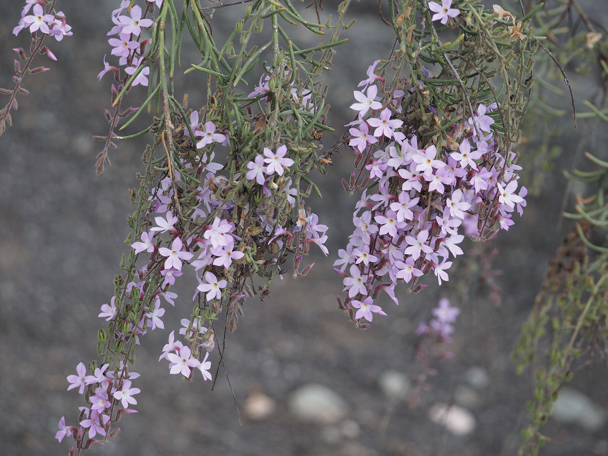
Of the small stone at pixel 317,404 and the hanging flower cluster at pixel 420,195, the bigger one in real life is the hanging flower cluster.
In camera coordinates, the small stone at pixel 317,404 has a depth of 74.7 centimetres.
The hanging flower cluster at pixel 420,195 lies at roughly 34.1 centimetres from the camera.
